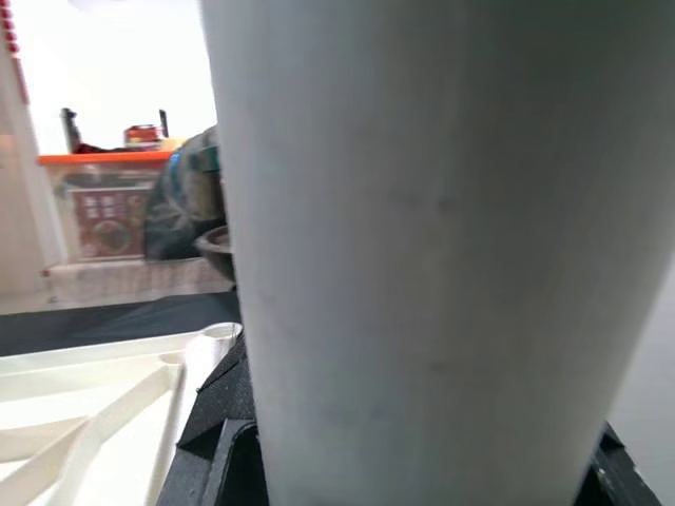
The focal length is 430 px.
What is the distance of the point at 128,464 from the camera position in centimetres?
40.0

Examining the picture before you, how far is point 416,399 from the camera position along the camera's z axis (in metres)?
0.050

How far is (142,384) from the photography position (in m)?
0.496

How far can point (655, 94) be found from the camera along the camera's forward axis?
0.039 metres

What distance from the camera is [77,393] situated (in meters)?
0.515

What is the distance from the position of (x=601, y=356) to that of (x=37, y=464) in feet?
1.575

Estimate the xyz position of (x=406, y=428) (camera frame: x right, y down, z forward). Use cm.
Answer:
(0.8, 2.2, 5.1)

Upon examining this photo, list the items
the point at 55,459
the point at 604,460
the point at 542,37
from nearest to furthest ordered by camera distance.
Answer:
the point at 542,37, the point at 604,460, the point at 55,459

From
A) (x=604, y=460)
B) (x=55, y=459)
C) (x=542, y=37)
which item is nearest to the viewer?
(x=542, y=37)

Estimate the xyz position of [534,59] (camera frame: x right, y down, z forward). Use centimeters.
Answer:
(1.7, -1.6, 3.6)

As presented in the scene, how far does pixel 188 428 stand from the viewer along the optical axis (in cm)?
6.7

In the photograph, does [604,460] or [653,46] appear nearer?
[653,46]

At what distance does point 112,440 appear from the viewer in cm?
43.2

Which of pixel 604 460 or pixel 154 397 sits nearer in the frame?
pixel 604 460

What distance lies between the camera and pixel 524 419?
2.02 inches

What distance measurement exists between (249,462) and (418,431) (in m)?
0.028

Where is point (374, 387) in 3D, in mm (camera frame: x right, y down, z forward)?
(4, 16, 50)

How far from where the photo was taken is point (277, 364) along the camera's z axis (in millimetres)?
55

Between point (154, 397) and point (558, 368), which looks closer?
point (558, 368)

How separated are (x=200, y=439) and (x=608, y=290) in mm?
58

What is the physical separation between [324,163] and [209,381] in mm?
52

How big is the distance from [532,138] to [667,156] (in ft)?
0.051

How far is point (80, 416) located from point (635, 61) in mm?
529
